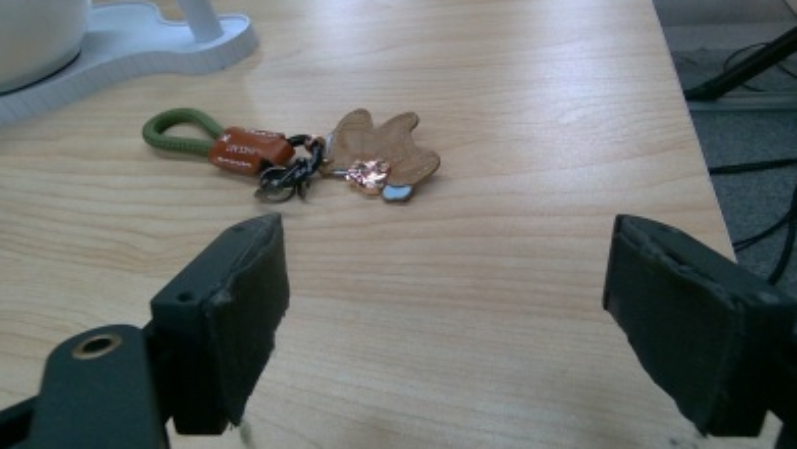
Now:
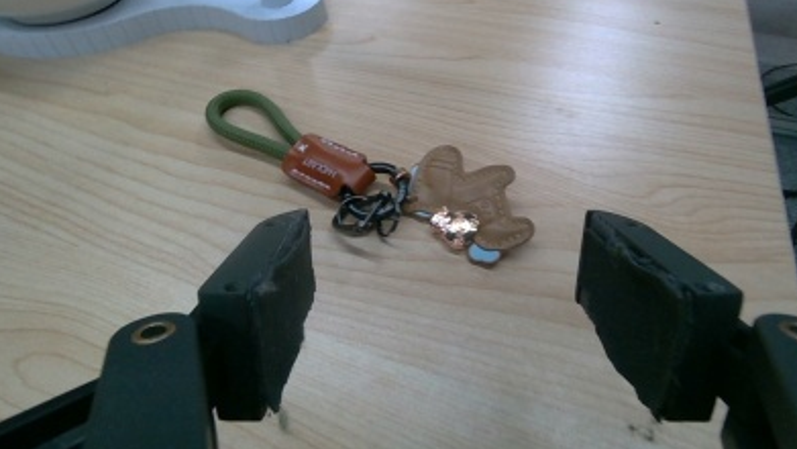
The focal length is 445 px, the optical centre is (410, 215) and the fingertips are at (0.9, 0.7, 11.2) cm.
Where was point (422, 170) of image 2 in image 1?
[337, 135]
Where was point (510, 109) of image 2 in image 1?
[427, 78]
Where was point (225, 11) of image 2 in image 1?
[162, 52]
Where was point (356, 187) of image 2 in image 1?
[274, 160]
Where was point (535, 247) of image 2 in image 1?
[448, 180]
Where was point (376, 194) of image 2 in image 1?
[293, 163]
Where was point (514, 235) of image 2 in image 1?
[422, 169]
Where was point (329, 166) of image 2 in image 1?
[249, 147]
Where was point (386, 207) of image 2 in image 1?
[301, 170]
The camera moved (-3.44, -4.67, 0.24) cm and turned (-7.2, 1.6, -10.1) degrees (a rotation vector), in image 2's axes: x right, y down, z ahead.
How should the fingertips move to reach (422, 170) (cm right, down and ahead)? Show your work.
In image 1: (337, 135)
Lens distortion: small
Corrected for the turn = (337, 135) rotated by (7.2, -1.6, 10.1) degrees = (342, 62)
Shift in y = 62 - 170 = -108 px
Pixels from centre = 62 - 215 = -153 px
Depth = (focal length · move down - pixels from centre · move ahead) / shift = (445 · (-4.67) - (-153) · 0.24) / (-108) = (-2078.15 - (-36.72)) / (-108) = -2041.43 / (-108) = 18.9 cm
Right of the camera = (x - centre x) · depth / focal length = (422 - 410) · 18.9 / 445 = 0.5 cm
Down from the camera = (y - centre y) · depth / focal length = (170 - 215) · 18.9 / 445 = -1.9 cm
Offset = (right, down, depth) - fingertips = (0.5, -1.9, 18.9) - (0.9, 0.7, 11.2) = (-0.4, -2.6, 7.7) cm
Between the fingers? no
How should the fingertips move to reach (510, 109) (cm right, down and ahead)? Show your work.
In image 1: (427, 78)
Lens distortion: small
Corrected for the turn = (427, 78) rotated by (7.2, -1.6, 10.1) degrees = (445, 19)
Shift in y = 19 - 109 = -90 px
Pixels from centre = 19 - 215 = -196 px
Depth = (focal length · move down - pixels from centre · move ahead) / shift = (445 · (-4.67) - (-196) · 0.24) / (-90) = (-2078.15 - (-47.04)) / (-90) = -2031.11 / (-90) = 22.6 cm
Right of the camera = (x - centre x) · depth / focal length = (510 - 410) · 22.6 / 445 = 5.1 cm
Down from the camera = (y - centre y) · depth / focal length = (109 - 215) · 22.6 / 445 = -5.4 cm
Offset = (right, down, depth) - fingertips = (5.1, -5.4, 22.6) - (0.9, 0.7, 11.2) = (4.2, -6.1, 11.4) cm
Between the fingers? no
